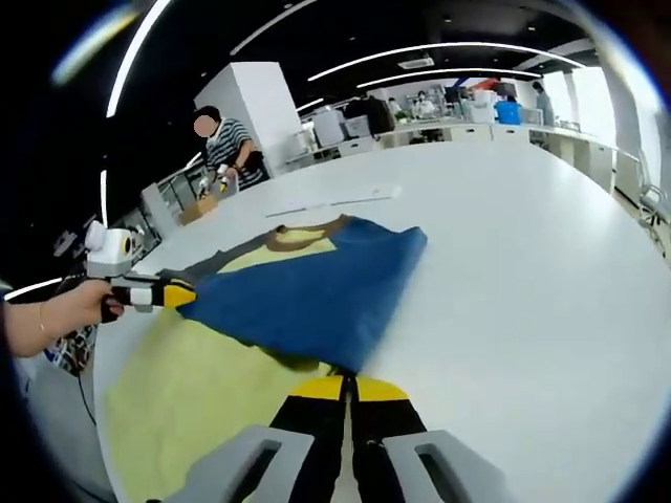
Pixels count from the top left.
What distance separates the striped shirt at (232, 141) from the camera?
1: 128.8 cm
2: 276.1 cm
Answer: 1
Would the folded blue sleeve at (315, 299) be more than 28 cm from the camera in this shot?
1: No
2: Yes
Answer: 1
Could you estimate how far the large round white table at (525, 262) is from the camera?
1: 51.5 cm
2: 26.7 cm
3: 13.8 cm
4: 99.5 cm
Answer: 3
